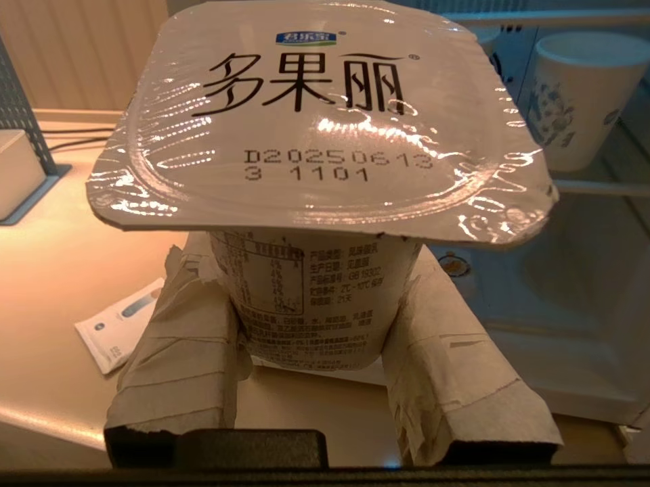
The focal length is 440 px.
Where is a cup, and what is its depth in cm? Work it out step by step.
Location: (591, 63)
Endpoints: (535, 66), (617, 117)
Apparent span = sqrt((617 - 535)^2 + (117 - 66)^2) = 97 px
Real span ≈ 6.9 cm
Depth = focal length * real span / apparent span = 440 * 6.9 / 97 = 31.3 cm
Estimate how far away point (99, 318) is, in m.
0.557
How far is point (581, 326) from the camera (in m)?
0.419
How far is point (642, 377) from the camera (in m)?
0.349
